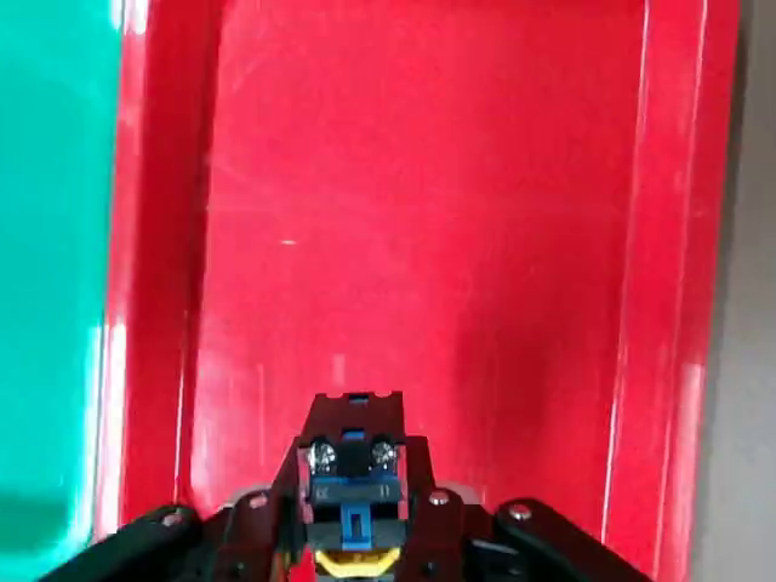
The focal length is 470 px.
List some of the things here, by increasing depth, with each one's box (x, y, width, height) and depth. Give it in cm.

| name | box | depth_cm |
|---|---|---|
| red plastic tray | [97, 0, 640, 582] | 22.5 |
| green plastic tray | [0, 0, 121, 581] | 24.4 |

